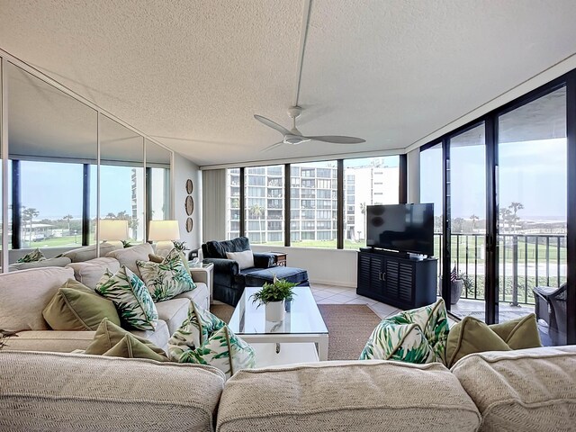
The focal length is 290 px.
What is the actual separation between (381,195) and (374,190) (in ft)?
0.50

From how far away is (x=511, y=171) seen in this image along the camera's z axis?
8.98ft

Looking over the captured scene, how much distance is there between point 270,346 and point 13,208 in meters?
2.25

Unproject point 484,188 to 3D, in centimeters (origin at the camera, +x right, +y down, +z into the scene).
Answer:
(211, -29, 306)

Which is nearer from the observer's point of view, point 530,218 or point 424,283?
point 530,218

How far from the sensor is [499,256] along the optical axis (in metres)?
2.86

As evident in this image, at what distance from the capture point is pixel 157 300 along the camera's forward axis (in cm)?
279

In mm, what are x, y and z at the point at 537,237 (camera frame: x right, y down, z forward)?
(2171, 184, 2479)

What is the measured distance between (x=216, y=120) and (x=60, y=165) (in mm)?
1598

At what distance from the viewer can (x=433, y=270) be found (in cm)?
393

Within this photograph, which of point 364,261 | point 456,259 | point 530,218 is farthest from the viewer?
point 364,261

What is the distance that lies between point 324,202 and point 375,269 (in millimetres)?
1769

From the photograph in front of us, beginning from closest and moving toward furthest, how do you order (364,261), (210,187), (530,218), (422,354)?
(422,354), (530,218), (364,261), (210,187)

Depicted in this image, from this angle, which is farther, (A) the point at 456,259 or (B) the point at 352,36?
(A) the point at 456,259

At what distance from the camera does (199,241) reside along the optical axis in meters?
6.29

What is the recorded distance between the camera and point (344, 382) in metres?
0.65

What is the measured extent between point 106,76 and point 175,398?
8.47ft

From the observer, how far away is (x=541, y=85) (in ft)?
7.62

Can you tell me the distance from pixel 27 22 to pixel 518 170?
386cm

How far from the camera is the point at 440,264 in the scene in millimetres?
4051

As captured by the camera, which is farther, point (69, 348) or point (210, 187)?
point (210, 187)

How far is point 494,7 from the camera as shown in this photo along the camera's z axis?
1508 millimetres

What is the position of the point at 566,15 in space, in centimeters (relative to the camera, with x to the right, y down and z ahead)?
(154, -111, 158)
